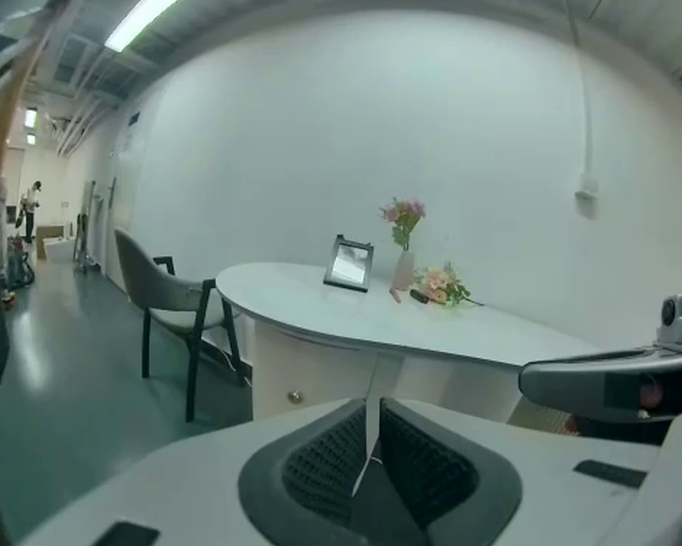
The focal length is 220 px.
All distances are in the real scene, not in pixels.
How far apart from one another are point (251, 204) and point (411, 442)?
1239 mm

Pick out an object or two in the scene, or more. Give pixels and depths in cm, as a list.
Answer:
- small round knob (296, 396): 37.4 cm
- dark-legged chair (173, 309): 75.1 cm

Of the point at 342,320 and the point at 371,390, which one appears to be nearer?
the point at 342,320

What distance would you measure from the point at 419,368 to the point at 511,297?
1.622ft

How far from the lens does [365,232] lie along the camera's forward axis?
35.77 inches

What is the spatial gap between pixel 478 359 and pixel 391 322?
0.529ft

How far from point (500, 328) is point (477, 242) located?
404 mm

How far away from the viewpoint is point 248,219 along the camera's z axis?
113.3cm

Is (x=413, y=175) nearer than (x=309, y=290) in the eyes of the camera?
No

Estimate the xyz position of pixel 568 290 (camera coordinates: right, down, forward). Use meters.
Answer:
(0.913, 0.051, 0.609)

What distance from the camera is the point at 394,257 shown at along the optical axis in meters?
0.870

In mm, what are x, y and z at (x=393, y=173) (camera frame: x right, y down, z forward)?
(204, -415, 850)

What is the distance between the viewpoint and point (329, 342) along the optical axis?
28.8cm

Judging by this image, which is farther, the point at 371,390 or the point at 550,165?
the point at 550,165

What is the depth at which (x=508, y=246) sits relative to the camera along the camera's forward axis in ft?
2.304

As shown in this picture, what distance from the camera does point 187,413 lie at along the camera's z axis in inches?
32.05

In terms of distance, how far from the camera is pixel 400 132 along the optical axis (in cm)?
82.6

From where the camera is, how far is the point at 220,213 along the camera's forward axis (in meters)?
1.215
